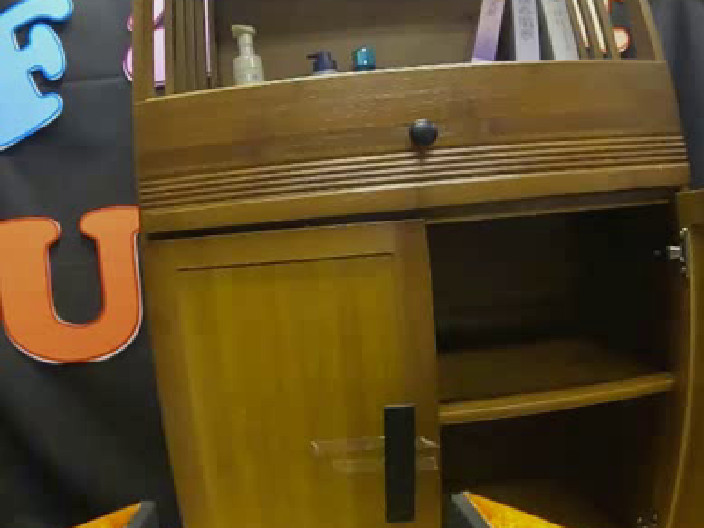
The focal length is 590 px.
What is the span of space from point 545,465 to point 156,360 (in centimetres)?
66.9

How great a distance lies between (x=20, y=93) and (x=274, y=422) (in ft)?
2.649

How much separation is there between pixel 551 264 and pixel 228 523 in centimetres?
60.4

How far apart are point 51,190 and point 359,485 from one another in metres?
0.743

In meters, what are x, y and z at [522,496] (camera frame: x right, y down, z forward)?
(0.262, 0.398, 0.786)

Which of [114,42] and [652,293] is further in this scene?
[114,42]

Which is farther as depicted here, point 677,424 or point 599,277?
point 599,277

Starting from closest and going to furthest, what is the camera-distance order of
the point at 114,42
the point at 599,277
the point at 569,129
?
the point at 569,129, the point at 599,277, the point at 114,42

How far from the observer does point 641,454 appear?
604mm

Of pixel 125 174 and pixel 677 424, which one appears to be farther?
pixel 125 174

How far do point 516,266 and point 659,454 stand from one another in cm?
38.5

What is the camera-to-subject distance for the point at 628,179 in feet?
1.650

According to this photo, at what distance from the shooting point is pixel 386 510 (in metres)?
0.534

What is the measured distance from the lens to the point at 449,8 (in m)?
0.835

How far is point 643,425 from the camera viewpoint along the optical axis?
607mm

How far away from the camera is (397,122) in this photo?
20.06 inches

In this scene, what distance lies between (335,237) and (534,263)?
432 mm

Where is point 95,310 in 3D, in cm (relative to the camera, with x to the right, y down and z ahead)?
(-43.0, 9.0, 90.2)

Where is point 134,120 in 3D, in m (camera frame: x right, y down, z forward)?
(-0.210, -0.159, 0.519)

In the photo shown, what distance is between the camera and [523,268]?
0.840 meters

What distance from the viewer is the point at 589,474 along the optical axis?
787 millimetres

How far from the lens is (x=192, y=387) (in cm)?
54.0

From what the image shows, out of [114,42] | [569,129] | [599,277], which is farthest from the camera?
[114,42]
